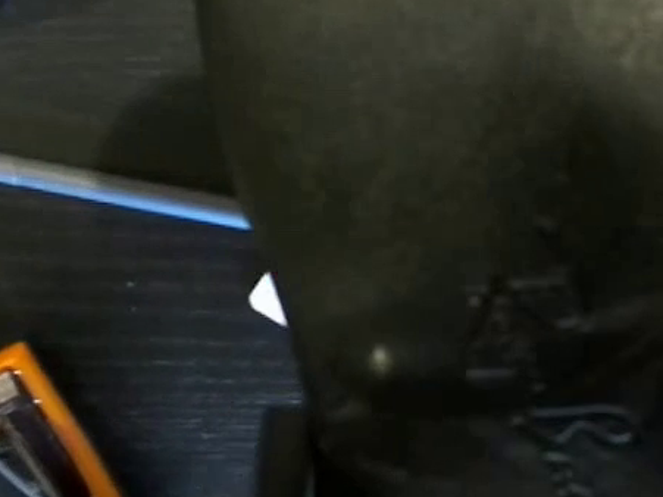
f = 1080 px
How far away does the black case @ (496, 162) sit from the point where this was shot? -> Roughly 13.5 centimeters from the viewpoint.
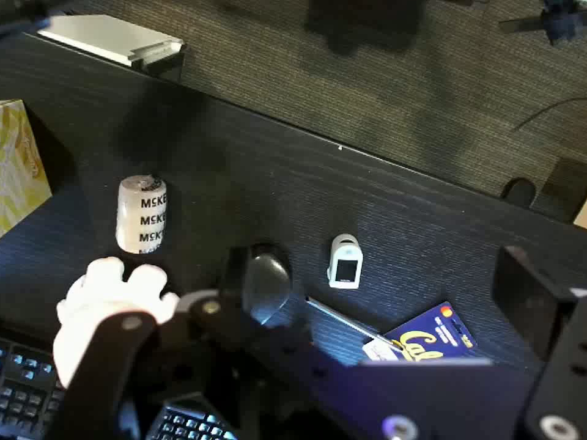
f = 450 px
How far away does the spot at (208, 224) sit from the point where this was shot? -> Roughly 54.8 centimeters from the viewpoint.
